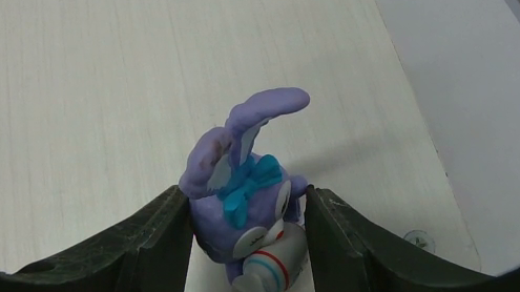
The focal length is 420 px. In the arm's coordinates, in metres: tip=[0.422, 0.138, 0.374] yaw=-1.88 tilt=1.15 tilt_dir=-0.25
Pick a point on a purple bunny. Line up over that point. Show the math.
Purple bunny: pixel (236, 180)
Going straight down, the gripper lands at: (241, 171)
Offset right in the picture: about 0.005 m
Offset up in the picture: about -0.008 m
Picture right, in the arm's axes = (cos(yaw), sin(yaw)) = (cos(-1.88), sin(-1.88)) = (-0.304, -0.953)
Picture up, in the arm's axes = (-sin(yaw), cos(yaw)) = (0.953, -0.304)
Move = offset right * picture right + offset up * picture up = 0.005 * (-0.304, -0.953) + (-0.008) * (0.953, -0.304) = (-0.009, -0.002) m
New position = tip + move = (0.422, 0.138) + (-0.009, -0.002) = (0.413, 0.136) m
Length of the move = sqrt((-0.009)^2 + (-0.002)^2) = 0.009 m
Lined up already (within 0.02 m)? 0.009 < 0.02, so yes
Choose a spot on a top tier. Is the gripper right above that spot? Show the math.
Top tier: pixel (75, 79)
Going straight down, the gripper lands at: (241, 171)
Offset right in the picture: about -0.086 m
Offset up in the picture: about 0.050 m
Picture right, in the arm's axes = (cos(yaw), sin(yaw)) = (cos(-1.88), sin(-1.88)) = (-0.304, -0.953)
Picture up, in the arm's axes = (-sin(yaw), cos(yaw)) = (0.953, -0.304)
Move = offset right * picture right + offset up * picture up = -0.086 * (-0.304, -0.953) + 0.050 * (0.953, -0.304) = (0.074, 0.067) m
New position = tip + move = (0.422, 0.138) + (0.074, 0.067) = (0.496, 0.205) m
Length of the move = sqrt(0.074^2 + 0.067^2) = 0.100 m
Lined up (within 0.02 m)? 0.100 >= 0.02, so no
